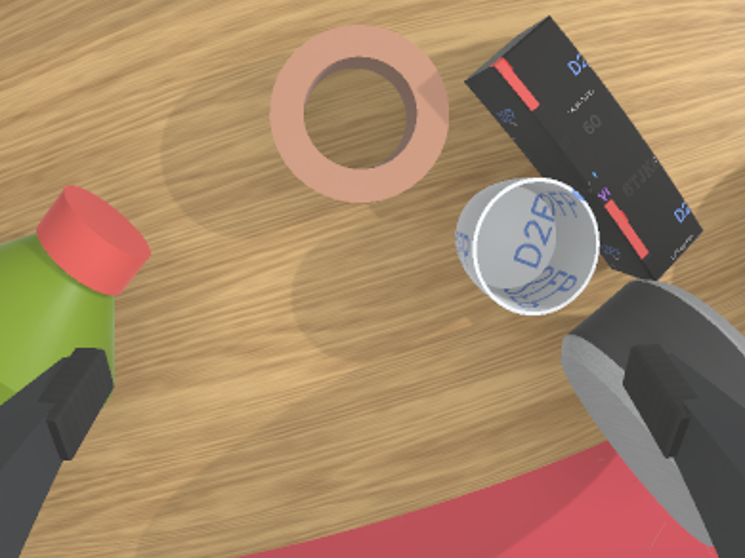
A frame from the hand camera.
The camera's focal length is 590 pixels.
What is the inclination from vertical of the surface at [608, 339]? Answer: 7°.
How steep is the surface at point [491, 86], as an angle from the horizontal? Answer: 90°.
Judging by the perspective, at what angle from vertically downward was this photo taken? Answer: 12°.
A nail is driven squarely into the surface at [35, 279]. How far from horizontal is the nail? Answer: 55°.
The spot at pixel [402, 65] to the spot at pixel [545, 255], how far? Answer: 3 inches.
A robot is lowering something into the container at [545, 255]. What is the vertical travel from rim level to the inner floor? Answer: 1 inch.
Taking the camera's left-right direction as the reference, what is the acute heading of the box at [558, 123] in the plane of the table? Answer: 48°.
